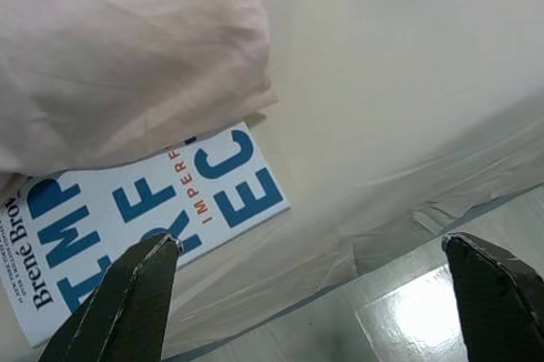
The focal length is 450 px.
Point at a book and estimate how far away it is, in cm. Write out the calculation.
Location: (138, 229)
Endpoints: (2, 280), (256, 143)
Apparent span = sqrt((256 - 2)^2 + (280 - 143)^2) = 289 px
True span ≈ 21.1 cm
Depth = focal length * true span / apparent span = 450 * 21.1 / 289 = 32.9 cm
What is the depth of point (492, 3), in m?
0.377
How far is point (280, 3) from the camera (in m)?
0.379
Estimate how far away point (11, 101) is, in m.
0.265
